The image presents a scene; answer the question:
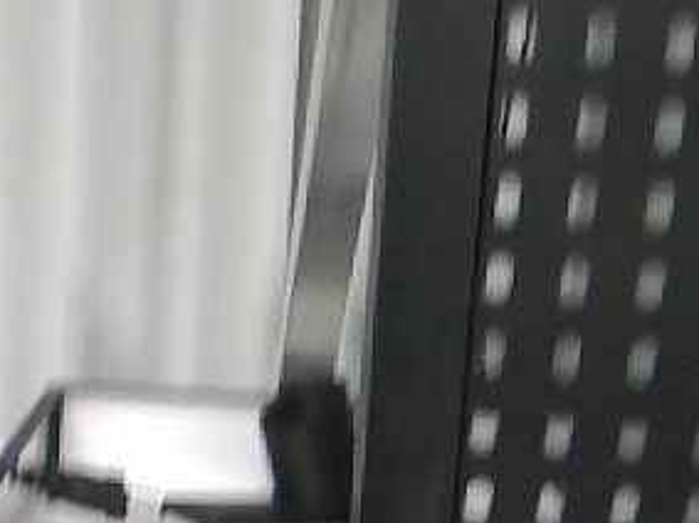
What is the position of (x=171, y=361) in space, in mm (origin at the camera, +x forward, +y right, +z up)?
(1008, -148, -84)

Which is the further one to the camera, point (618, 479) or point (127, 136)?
point (127, 136)

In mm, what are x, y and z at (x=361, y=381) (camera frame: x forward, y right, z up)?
(272, 3, -27)

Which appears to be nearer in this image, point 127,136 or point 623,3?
point 623,3

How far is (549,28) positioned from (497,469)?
9.3 cm

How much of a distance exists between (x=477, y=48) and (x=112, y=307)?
0.78 m

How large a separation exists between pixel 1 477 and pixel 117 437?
19.4 centimetres

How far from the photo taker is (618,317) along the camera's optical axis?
0.26 m

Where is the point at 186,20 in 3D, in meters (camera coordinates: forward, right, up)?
(0.974, -0.130, 0.191)

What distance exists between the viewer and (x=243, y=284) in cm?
100.2

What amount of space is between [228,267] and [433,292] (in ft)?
2.46

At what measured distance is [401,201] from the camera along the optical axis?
0.835ft

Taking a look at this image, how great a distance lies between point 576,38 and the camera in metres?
0.26

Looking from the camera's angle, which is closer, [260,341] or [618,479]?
[618,479]

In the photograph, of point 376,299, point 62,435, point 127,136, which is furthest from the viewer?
point 127,136

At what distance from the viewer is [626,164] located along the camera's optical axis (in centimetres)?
26.0

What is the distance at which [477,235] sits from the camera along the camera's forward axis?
259 mm

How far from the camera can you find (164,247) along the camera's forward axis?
996 millimetres

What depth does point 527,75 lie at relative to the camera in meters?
0.26

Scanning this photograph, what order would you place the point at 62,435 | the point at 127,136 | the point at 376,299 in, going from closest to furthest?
1. the point at 376,299
2. the point at 62,435
3. the point at 127,136

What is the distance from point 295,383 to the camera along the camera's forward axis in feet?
2.38

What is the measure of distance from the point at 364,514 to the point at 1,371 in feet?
2.61

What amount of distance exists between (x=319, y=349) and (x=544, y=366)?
47.9cm
